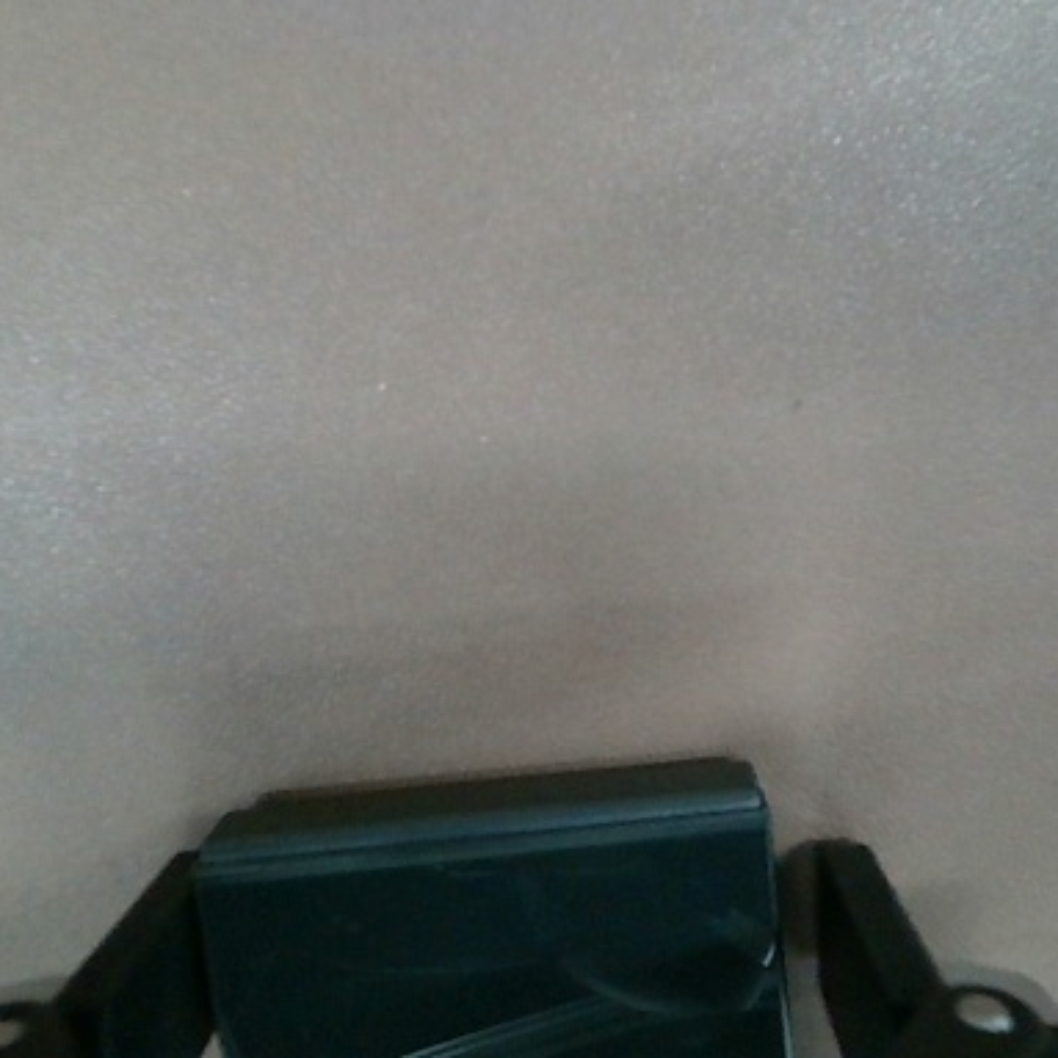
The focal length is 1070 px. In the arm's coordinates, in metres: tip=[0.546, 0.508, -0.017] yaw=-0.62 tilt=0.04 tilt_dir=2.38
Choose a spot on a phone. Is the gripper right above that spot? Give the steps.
Phone: at (493, 982)
Where the gripper would land: (524, 874)
Offset right in the picture ≈ 0.000 m
Offset up in the picture ≈ 0.005 m (measured in the arm's xy plane; from this camera angle, the point appears below the landing spot)
Picture right, in the arm's axes = (cos(yaw), sin(yaw)) = (cos(-0.62), sin(-0.62)) = (0.814, -0.581)
Picture up, in the arm's axes = (-sin(yaw), cos(yaw)) = (0.581, 0.814)
Move = offset right × picture right + offset up × picture up = 0.000 × (0.814, -0.581) + 0.005 × (0.581, 0.814) = (0.003, 0.004) m
Target = tip + move = (0.546, 0.508) + (0.003, 0.004) = (0.549, 0.512) m
Distance to move = √(0.003² + 0.004²) = 0.005 m
Lined up (within 0.02 m)? 0.005 < 0.02, so yes
